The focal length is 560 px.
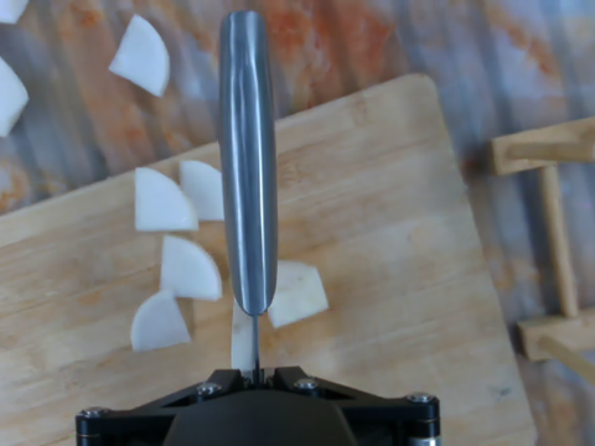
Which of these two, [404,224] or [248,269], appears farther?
[404,224]

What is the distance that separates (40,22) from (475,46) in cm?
25.9

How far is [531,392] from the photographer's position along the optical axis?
36.0 centimetres

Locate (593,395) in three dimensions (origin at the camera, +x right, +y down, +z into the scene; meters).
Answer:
(0.184, 0.108, 0.361)

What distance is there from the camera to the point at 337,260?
1.090 ft

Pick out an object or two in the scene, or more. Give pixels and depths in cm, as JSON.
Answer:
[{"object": "knife", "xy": [248, 161], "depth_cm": 15.7}, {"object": "board", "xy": [394, 212], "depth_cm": 33.0}]

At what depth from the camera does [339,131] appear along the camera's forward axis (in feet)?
1.066

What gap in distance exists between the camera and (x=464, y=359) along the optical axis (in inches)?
13.40

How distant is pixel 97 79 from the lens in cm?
33.6

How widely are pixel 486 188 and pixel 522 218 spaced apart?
2.8cm

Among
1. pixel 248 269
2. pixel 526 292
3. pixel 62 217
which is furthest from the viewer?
pixel 526 292

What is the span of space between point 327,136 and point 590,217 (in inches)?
6.56

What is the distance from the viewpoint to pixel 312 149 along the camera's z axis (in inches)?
12.81

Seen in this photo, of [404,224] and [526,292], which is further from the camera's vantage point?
[526,292]

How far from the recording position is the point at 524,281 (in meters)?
0.353

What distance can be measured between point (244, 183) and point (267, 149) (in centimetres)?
1.2

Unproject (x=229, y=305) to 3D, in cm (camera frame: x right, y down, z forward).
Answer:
(-4.1, 5.0, 33.5)

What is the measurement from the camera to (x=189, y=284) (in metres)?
0.326
